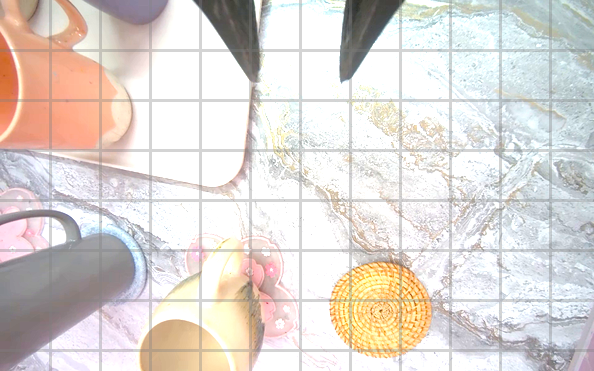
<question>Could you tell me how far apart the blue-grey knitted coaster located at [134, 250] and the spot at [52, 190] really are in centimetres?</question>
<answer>13.3</answer>
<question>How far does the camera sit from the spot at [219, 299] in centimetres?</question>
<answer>17.5</answer>
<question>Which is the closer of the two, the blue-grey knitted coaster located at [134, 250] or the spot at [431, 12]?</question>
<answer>spot at [431, 12]</answer>
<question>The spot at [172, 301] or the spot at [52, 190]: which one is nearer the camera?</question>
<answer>spot at [172, 301]</answer>
